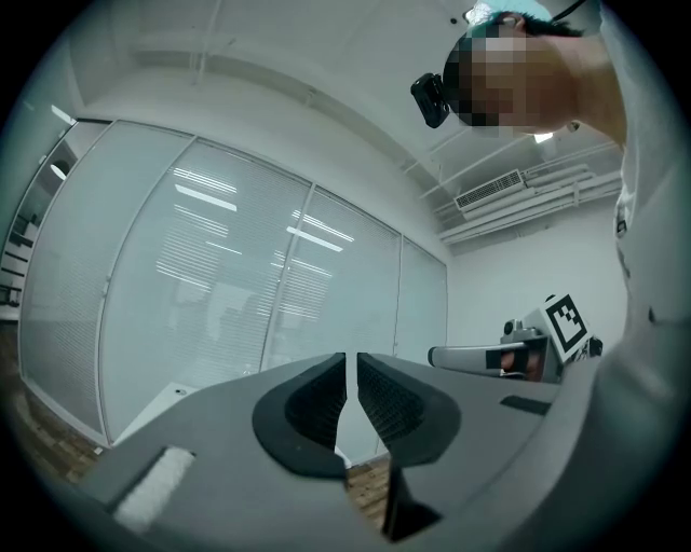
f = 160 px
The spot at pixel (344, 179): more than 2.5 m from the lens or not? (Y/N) N
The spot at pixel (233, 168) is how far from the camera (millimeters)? 927 mm
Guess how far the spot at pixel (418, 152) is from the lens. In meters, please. 1.632 m
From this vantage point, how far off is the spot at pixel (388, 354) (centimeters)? 135.7 cm
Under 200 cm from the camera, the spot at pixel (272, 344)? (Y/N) Y
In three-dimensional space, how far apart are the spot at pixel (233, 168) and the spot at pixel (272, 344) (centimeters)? 126.9 cm
